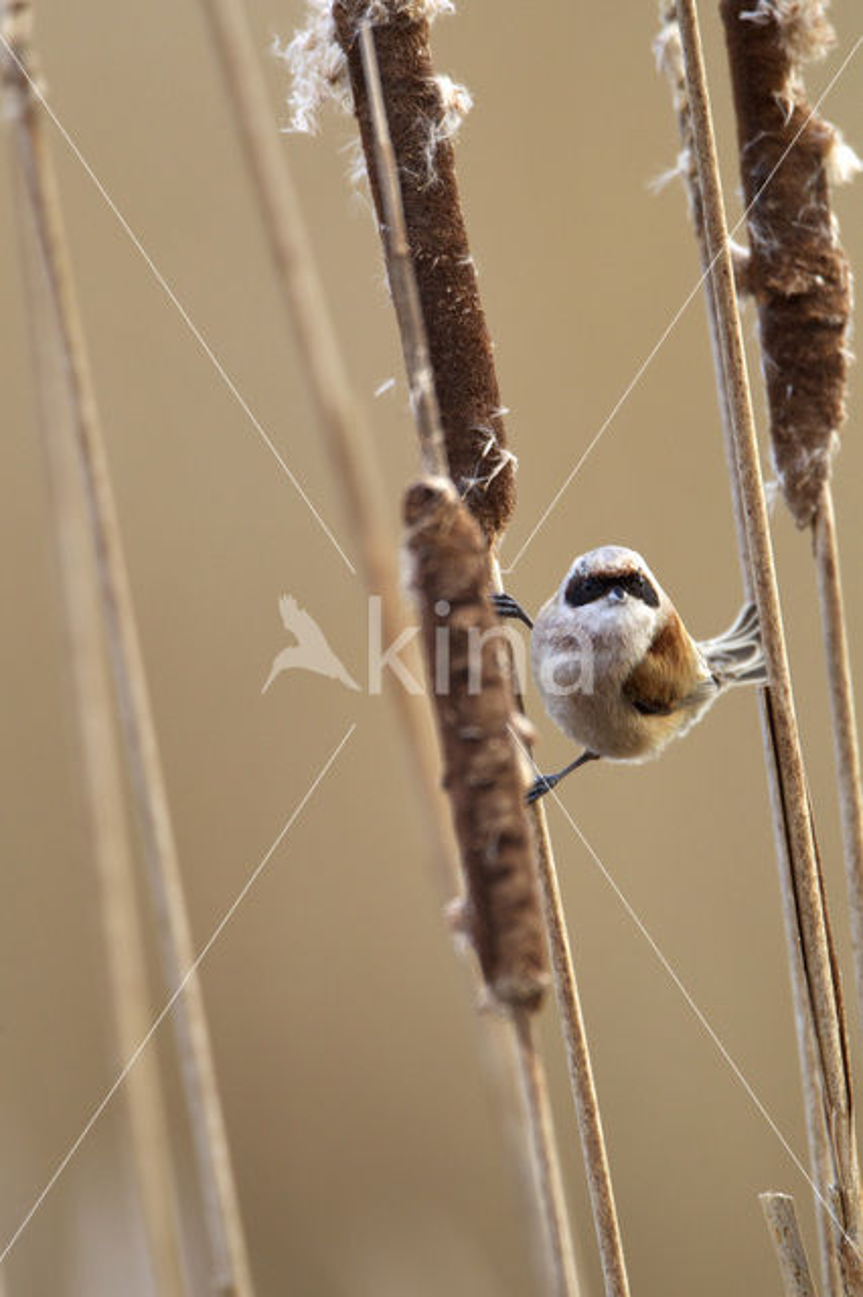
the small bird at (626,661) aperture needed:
4.9 centimeters.
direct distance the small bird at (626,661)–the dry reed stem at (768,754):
3.7 centimeters.
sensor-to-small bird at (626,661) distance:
33.7 centimeters.
